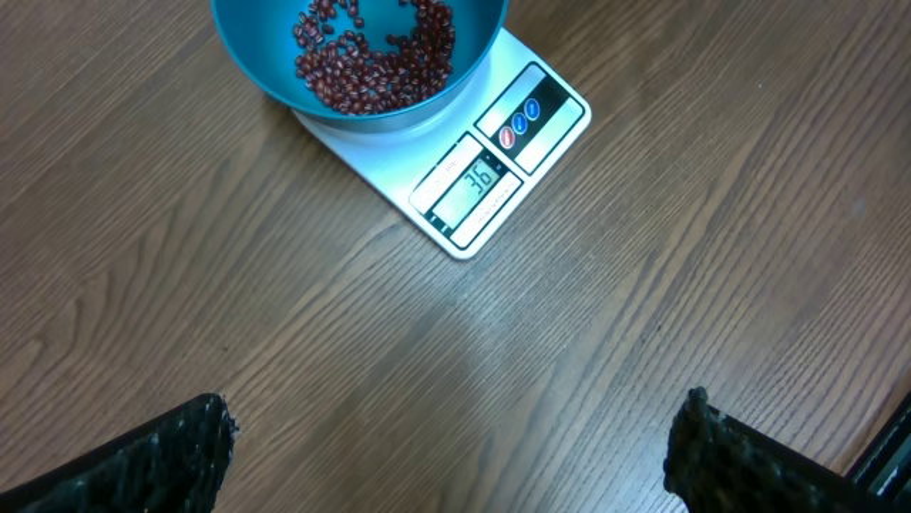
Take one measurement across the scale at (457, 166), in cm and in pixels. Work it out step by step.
Physical span ≈ 15.1 cm
Edges: (379, 190), (513, 38)
Apparent span = sqrt((513 - 379)^2 + (190 - 38)^2) = 203 px
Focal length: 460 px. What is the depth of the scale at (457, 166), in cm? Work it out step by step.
Depth = focal length * physical span / apparent span = 460 * 15.1 / 203 = 34.2 cm
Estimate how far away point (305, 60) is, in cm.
30.9
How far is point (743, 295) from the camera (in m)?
0.344
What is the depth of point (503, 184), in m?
0.332
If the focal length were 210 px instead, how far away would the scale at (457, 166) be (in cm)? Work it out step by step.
Depth = focal length * physical span / apparent span = 210 * 15.1 / 203 = 15.6 cm
